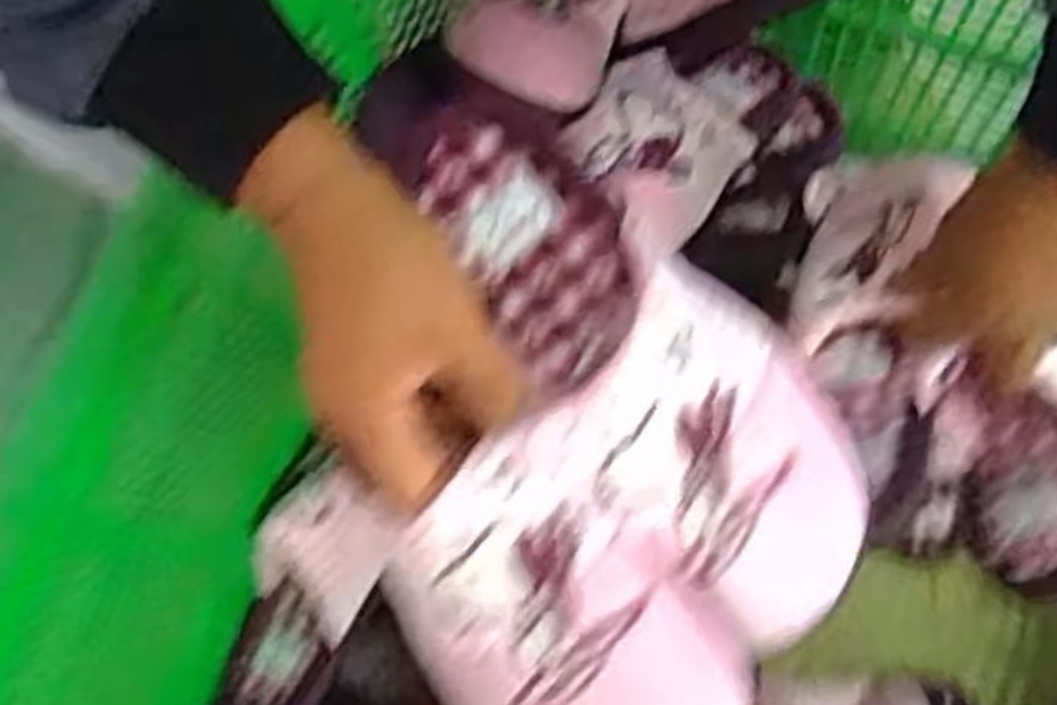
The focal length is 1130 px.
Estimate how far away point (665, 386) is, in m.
0.402
